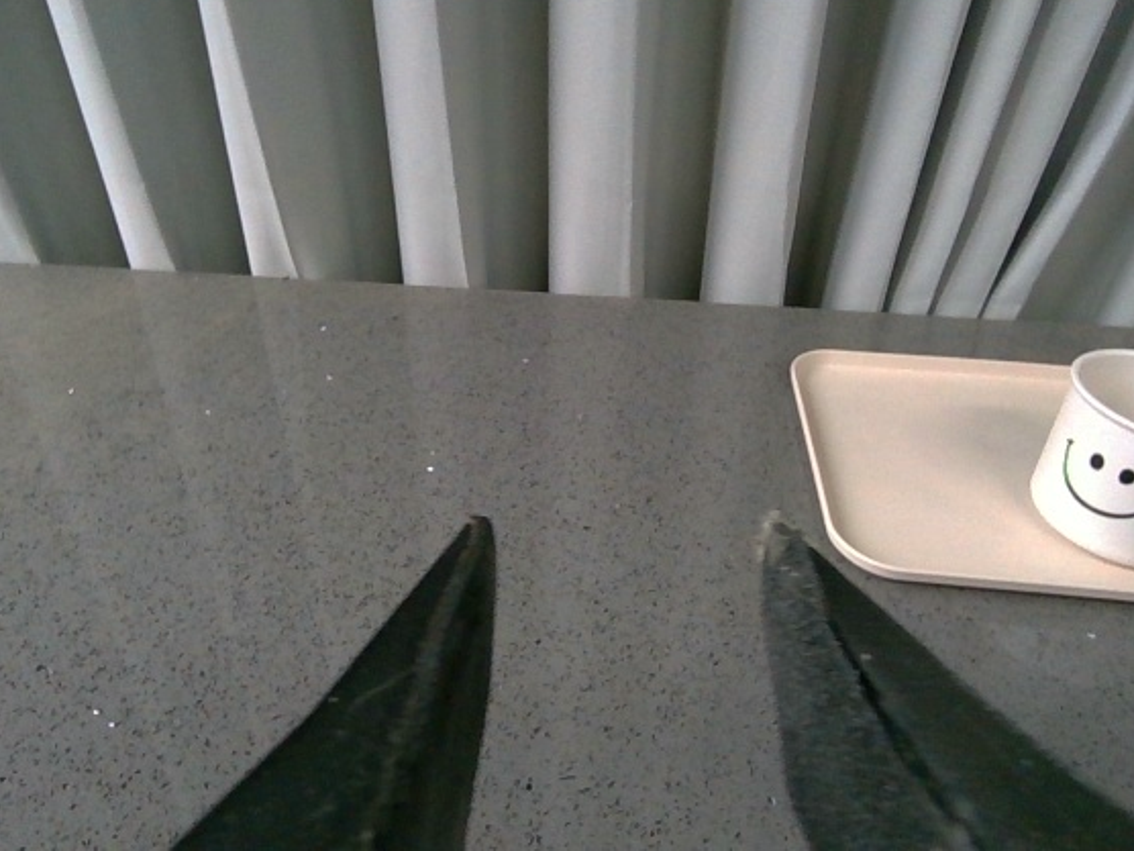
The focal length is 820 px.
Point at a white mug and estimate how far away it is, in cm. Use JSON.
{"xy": [1118, 472], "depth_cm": 40.0}
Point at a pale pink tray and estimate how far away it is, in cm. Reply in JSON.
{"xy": [924, 443], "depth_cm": 51.9}
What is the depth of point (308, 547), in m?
0.432
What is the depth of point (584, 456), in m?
0.503
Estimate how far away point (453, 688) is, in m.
0.075
